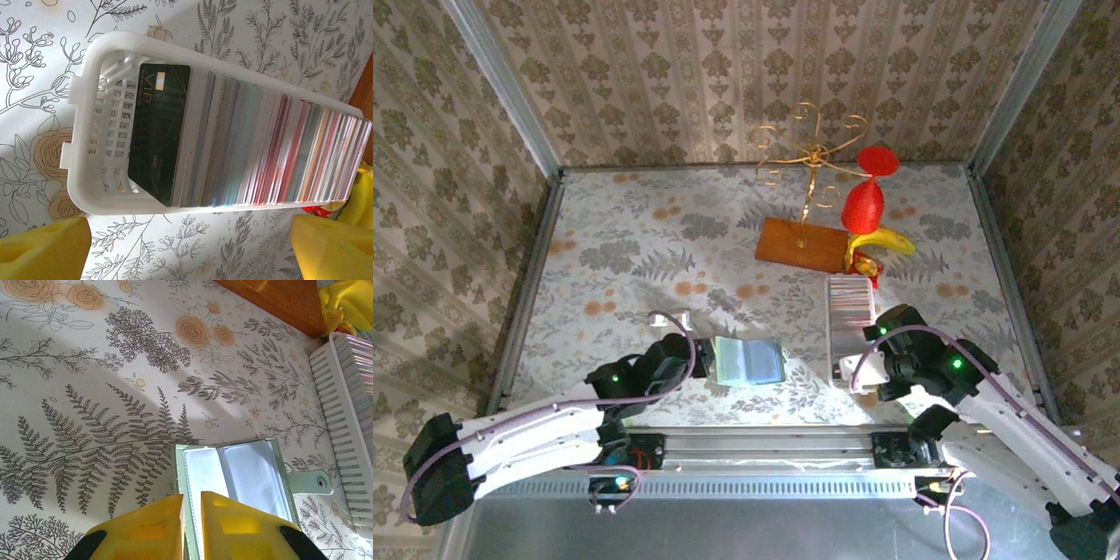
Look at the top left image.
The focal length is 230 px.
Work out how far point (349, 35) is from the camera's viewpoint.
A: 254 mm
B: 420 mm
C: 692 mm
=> A
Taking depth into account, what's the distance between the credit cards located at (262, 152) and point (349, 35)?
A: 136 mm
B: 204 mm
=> B
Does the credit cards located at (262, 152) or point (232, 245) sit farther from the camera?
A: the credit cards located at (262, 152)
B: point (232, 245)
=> B
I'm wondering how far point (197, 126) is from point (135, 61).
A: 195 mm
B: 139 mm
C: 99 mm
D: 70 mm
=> D
